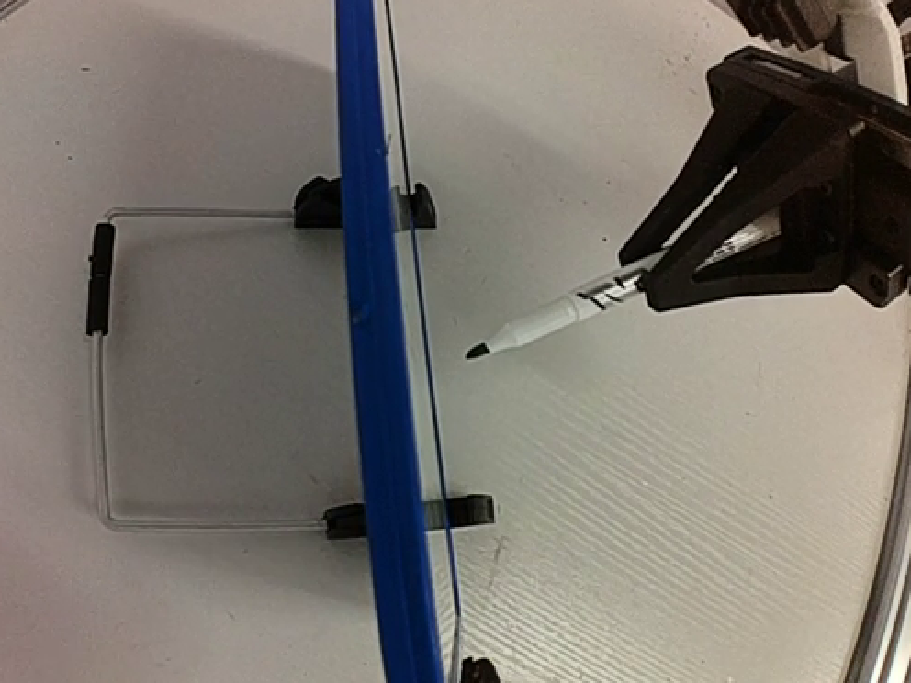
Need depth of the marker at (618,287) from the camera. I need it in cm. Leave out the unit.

18.7

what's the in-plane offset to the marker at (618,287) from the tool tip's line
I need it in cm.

right by 5.1 / up by 2.8

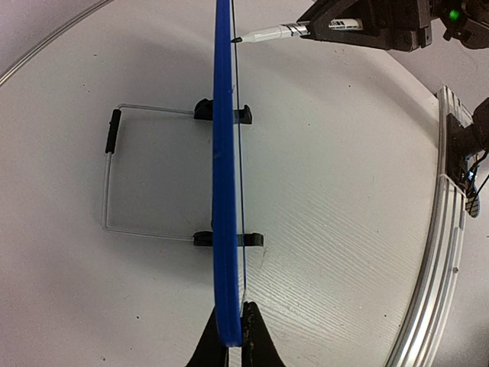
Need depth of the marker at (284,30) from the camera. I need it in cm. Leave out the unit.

15.6

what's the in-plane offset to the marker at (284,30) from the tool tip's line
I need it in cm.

right by 3.1 / up by 11.1

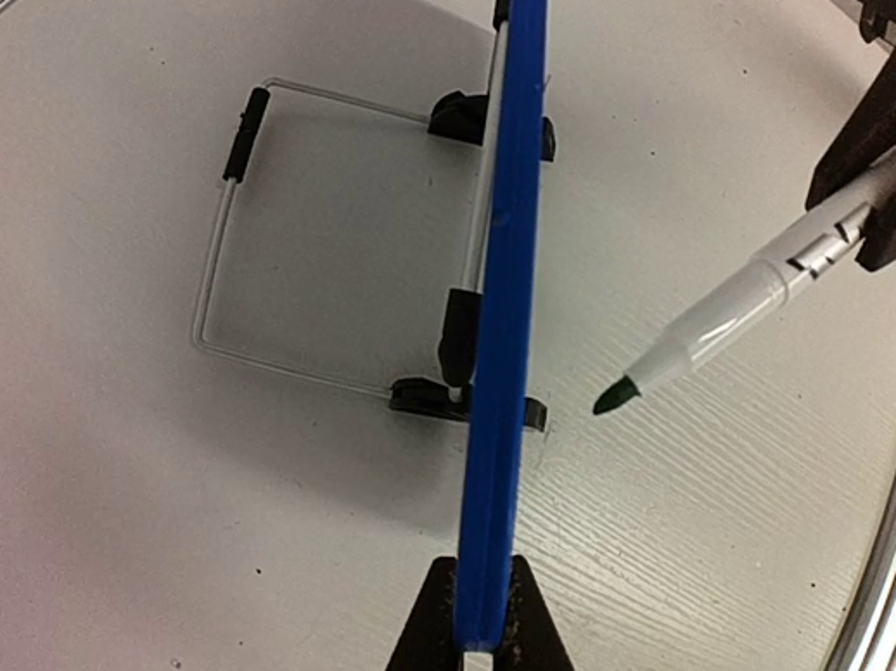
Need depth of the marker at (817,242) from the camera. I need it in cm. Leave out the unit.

8.7

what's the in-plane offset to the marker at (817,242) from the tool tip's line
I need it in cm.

right by 5.4 / up by 5.5

